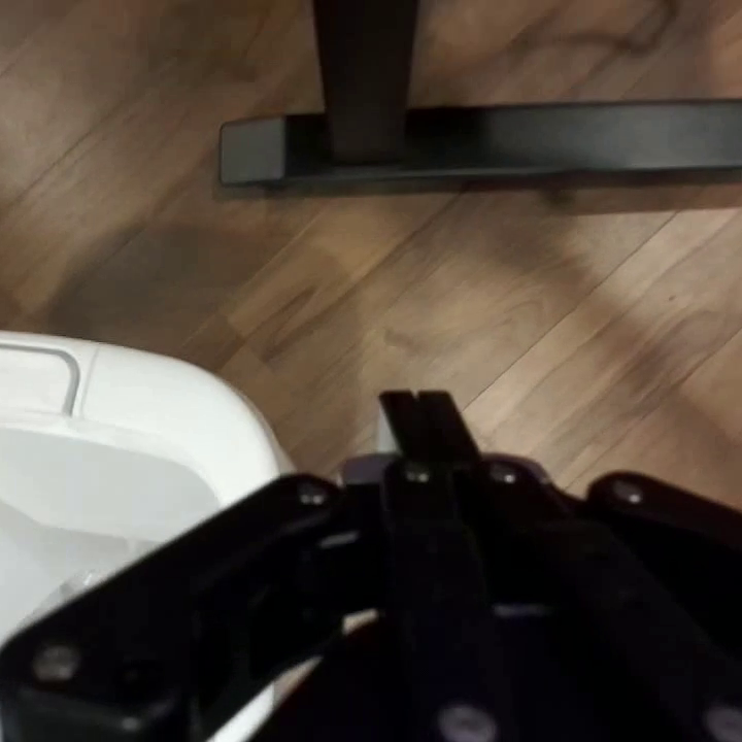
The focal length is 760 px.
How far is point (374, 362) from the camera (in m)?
0.95
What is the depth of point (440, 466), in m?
0.13
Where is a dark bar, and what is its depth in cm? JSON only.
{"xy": [672, 135], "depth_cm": 87.4}
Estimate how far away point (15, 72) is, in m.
1.04
